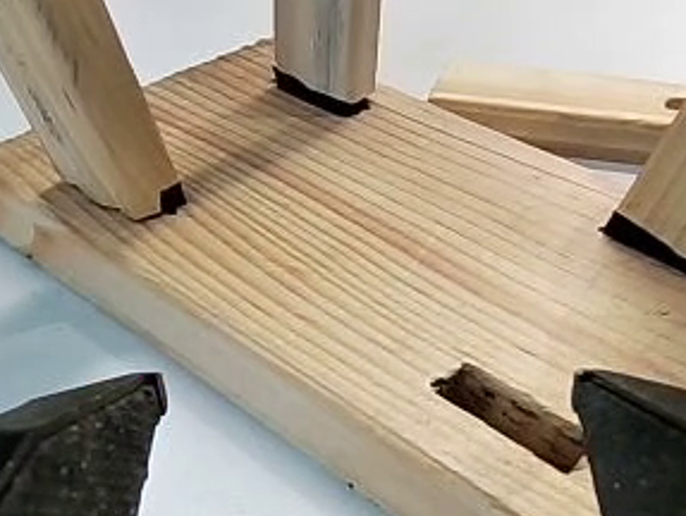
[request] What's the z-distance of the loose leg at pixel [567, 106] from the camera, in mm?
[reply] Around 298 mm.
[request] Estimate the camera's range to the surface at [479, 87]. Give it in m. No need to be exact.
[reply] Around 0.31 m.
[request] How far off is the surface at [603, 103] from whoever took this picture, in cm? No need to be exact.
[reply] Around 30 cm.
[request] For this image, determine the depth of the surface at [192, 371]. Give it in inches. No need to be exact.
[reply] Around 8 in.
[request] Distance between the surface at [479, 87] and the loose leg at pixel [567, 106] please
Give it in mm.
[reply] Around 36 mm.
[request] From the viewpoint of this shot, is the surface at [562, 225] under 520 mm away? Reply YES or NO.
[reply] YES.
